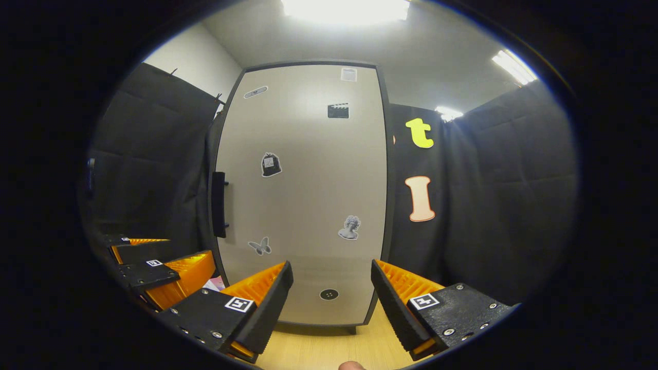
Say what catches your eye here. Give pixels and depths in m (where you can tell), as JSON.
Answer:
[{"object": "dark vertical handle", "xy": [219, 204], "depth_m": 0.262}, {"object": "cabinet door", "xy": [303, 195], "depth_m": 0.297}, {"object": "pale wooden counter", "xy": [329, 349]}]

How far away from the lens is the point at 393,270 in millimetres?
121

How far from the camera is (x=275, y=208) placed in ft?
0.976

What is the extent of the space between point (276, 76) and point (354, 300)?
653 mm

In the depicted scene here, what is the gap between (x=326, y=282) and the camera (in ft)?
0.973

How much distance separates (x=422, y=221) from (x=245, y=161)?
80.4 centimetres

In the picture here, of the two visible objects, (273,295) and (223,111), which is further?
(223,111)

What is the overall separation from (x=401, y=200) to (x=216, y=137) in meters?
0.788

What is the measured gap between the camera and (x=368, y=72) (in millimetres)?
299

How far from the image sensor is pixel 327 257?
296 millimetres

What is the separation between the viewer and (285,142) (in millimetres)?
299

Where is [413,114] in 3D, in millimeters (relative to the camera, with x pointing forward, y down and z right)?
(853, -546, 542)

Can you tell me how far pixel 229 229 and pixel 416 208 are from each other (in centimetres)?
78.5

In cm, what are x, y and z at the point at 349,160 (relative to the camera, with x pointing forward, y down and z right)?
(29.6, -6.0, 3.7)

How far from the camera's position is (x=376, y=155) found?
29.5cm

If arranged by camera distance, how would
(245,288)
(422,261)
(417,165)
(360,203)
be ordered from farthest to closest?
(417,165)
(422,261)
(360,203)
(245,288)

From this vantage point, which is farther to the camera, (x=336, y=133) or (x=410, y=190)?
(x=410, y=190)

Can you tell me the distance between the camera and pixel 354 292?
29.7cm
